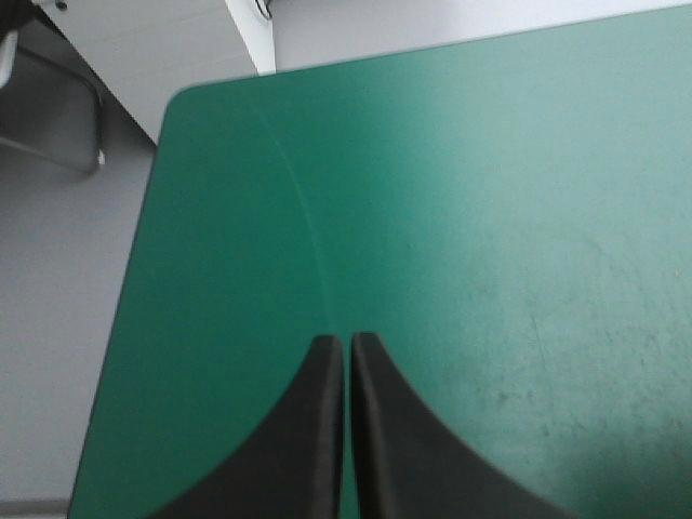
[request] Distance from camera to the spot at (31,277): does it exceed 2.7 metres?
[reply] No.
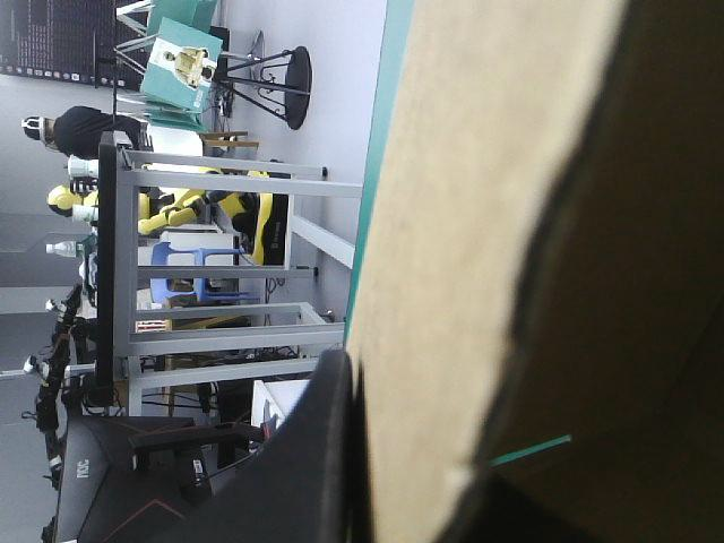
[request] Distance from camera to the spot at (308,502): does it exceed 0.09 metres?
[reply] No.
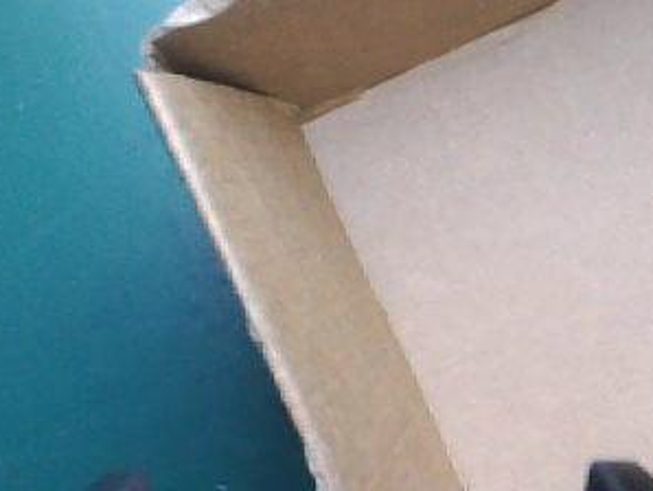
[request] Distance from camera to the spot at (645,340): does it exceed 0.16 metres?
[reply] Yes.
